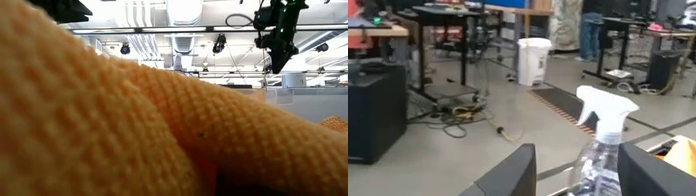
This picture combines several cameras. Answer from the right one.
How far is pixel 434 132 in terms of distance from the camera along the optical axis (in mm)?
2790

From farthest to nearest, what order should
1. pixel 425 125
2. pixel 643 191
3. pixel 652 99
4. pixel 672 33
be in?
pixel 672 33
pixel 652 99
pixel 425 125
pixel 643 191

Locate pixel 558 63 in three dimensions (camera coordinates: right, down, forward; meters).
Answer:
(0.644, -0.598, 5.536)

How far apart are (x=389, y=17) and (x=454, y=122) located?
109.6 centimetres

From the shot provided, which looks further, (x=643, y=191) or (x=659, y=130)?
(x=659, y=130)

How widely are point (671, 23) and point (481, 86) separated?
324.9cm

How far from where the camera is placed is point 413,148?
2.505 meters

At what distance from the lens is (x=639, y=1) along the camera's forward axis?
4334 mm

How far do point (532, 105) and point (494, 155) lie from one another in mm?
1218

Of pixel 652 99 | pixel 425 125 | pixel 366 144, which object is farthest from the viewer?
pixel 652 99

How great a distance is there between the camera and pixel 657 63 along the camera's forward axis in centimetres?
433.7

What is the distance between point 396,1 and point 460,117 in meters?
1.231

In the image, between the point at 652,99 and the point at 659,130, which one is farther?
the point at 652,99

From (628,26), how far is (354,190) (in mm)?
3944

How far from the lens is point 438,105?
3.241 meters

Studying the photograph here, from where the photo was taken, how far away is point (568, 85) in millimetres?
4436

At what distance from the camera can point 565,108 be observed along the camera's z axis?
3532mm

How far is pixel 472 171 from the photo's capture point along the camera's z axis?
7.343ft

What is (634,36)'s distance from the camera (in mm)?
4957

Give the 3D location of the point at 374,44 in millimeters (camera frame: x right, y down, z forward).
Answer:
(-1290, -472, 2902)

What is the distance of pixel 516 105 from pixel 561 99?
61.3cm

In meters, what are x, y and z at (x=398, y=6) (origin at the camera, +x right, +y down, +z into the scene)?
(-1.148, -0.856, 3.060)

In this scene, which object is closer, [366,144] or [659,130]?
[366,144]
